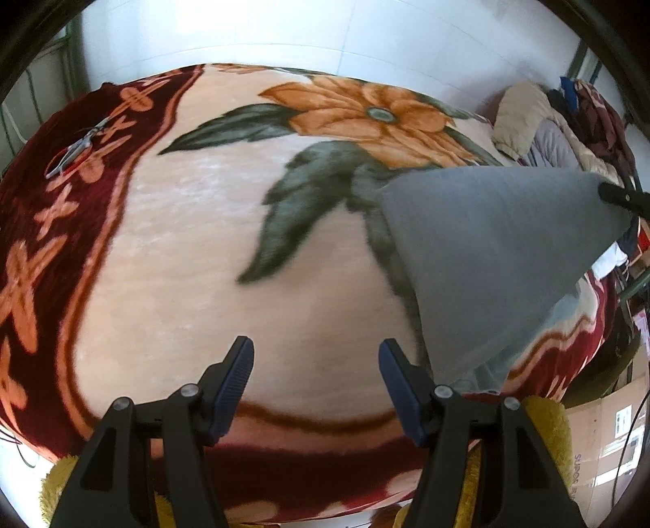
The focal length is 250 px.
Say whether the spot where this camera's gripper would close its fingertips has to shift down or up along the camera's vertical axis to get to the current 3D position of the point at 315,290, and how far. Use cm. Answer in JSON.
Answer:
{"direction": "up", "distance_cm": 2.4}

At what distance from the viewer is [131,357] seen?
0.142 m

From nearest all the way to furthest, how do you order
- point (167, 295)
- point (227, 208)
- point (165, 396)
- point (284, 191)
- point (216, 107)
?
point (165, 396)
point (167, 295)
point (227, 208)
point (284, 191)
point (216, 107)

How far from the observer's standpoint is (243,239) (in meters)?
0.209

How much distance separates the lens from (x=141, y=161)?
0.256 metres

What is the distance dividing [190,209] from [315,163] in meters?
0.159

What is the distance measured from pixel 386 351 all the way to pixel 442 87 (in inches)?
39.65

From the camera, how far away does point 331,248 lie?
0.218 metres

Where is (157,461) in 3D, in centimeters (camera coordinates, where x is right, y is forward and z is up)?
(-11.2, 11.3, -13.0)

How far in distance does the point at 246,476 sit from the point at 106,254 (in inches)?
8.90

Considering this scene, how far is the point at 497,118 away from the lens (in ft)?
1.628

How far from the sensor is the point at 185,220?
21.0cm

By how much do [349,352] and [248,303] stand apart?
0.084 metres

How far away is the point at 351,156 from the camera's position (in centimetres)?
30.9

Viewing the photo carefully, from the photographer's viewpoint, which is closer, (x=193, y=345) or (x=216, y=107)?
(x=193, y=345)

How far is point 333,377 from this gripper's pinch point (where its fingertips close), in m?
0.055

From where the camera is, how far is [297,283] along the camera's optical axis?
0.196 metres

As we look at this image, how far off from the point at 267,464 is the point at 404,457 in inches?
4.51

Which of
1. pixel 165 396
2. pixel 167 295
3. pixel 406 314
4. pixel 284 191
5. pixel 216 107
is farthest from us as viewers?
pixel 216 107

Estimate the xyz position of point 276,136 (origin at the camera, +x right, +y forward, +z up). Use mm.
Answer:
(-56, 319, 206)

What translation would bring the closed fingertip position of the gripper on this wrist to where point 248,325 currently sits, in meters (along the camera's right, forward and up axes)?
(-0.048, 0.043, 0.000)

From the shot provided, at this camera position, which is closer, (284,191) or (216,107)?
(284,191)

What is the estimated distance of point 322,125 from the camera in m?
0.377

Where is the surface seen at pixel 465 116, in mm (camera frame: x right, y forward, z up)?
(466, 543, 497)

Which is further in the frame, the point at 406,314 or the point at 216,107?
the point at 216,107

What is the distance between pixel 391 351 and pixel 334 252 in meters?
0.128

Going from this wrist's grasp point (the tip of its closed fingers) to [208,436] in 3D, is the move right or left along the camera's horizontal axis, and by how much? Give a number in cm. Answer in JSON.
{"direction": "left", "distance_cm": 3.3}
